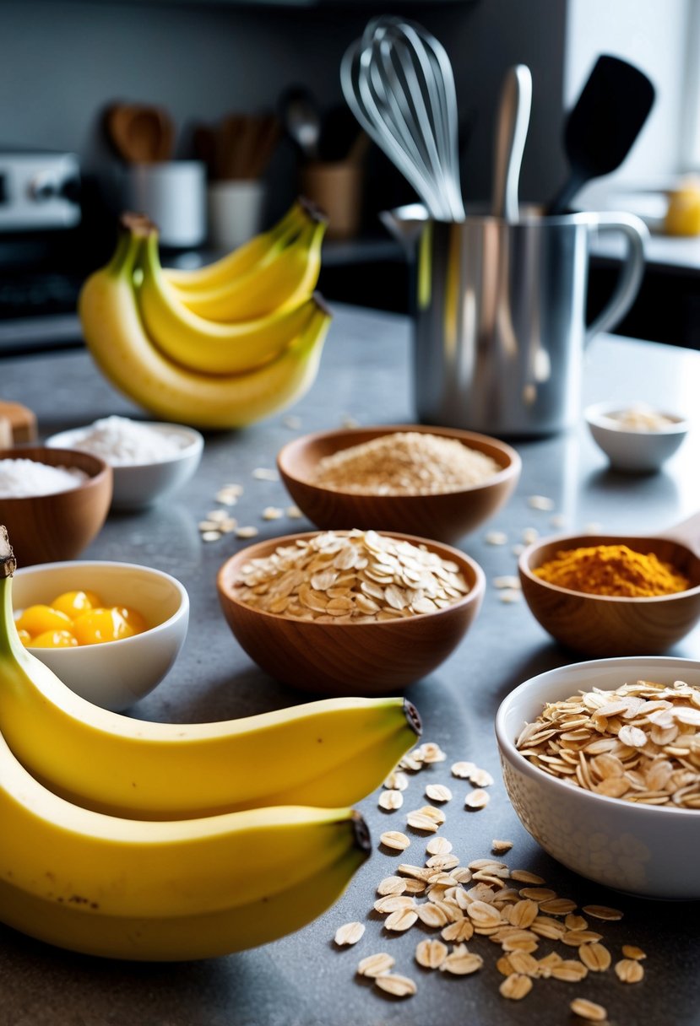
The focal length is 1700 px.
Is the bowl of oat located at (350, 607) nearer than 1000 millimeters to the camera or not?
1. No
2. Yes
2
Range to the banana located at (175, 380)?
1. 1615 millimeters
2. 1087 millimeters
2
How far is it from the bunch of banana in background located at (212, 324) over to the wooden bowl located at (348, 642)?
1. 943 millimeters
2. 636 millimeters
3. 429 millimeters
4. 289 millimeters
3
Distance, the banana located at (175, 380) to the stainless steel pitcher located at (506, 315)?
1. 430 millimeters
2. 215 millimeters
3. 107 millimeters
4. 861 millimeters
2
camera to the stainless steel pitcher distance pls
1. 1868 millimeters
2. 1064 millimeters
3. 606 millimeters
2
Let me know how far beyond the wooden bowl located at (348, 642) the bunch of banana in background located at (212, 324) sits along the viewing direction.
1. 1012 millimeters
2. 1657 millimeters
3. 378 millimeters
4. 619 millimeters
3
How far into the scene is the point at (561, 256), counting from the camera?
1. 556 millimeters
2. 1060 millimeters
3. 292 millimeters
2
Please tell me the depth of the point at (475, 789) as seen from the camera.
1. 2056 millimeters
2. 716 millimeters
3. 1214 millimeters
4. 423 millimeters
2
